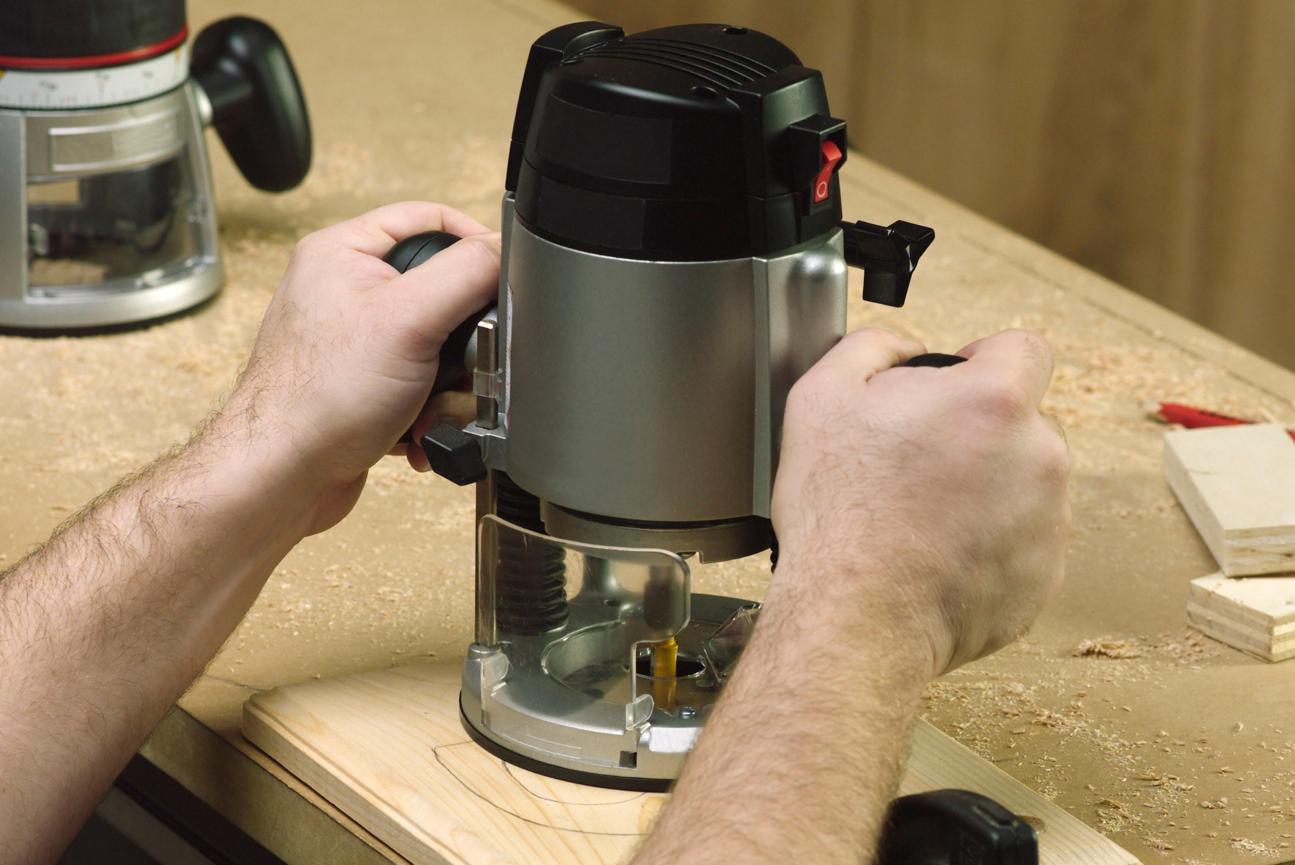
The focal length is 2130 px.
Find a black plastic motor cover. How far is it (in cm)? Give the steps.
Location: (672, 144)
Endpoints: (514, 131), (843, 157)
Size in the image = sqrt((843 - 514)^2 + (157 - 131)^2) = 330 px
Actual size ≈ 11.9 cm
Distance from the camera = focal length * actual size / size in the image = 2130 * 11.9 / 330 = 76.8 cm
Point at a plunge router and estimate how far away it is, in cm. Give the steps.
Location: (641, 379)
Endpoints: (563, 773), (708, 28)
Size in the image = sqrt((708 - 563)^2 + (773 - 28)^2) = 759 px
Actual size ≈ 28.2 cm
Distance from the camera = focal length * actual size / size in the image = 2130 * 28.2 / 759 = 79.1 cm
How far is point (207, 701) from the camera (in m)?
0.941
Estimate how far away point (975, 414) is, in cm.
76.6
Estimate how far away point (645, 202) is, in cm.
76.4
